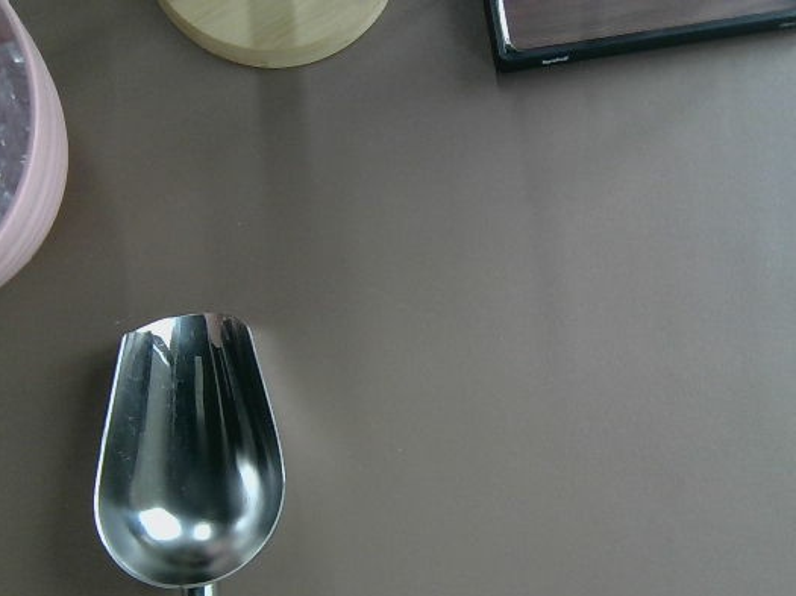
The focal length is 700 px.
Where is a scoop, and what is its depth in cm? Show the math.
Location: (191, 470)
Edges: (94, 505), (271, 530)
Size in the image = √((271 − 94)² + (530 − 505)²) = 179 px
Real size ≈ 9.0 cm
Distance from the camera = focal length × real size ÷ size in the image = 700 × 9.0 ÷ 179 = 35.2 cm
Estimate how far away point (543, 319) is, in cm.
40.8
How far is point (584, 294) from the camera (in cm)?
41.0
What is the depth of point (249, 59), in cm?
40.2
